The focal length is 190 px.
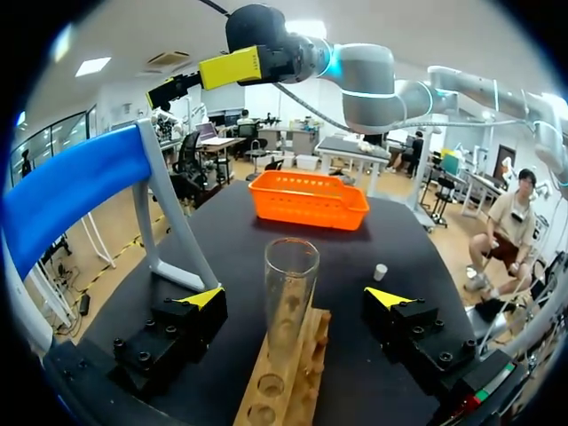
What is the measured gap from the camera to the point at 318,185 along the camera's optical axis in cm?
54.5

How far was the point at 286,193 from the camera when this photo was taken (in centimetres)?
42.0

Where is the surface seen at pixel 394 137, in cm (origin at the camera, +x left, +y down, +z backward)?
(-268.9, -224.8, -411.1)

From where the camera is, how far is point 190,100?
213.0cm

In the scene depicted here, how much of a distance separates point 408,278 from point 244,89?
5.857m

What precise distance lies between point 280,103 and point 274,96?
272 millimetres

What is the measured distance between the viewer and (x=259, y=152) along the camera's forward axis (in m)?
2.476

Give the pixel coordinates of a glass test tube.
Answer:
(288, 294)

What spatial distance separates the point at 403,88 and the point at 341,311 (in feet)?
1.490

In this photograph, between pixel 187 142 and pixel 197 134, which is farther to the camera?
pixel 197 134

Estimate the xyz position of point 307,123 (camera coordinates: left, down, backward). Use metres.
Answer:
(-0.300, -2.023, -3.510)

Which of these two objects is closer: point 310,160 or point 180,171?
point 180,171

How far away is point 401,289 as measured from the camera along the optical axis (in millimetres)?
296

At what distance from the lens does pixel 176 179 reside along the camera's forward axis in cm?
127.6

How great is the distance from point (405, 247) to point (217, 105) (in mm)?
6191

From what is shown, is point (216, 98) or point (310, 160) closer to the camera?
point (310, 160)

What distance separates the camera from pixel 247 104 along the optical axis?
14.946ft

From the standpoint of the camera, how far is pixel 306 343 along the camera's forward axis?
205 millimetres
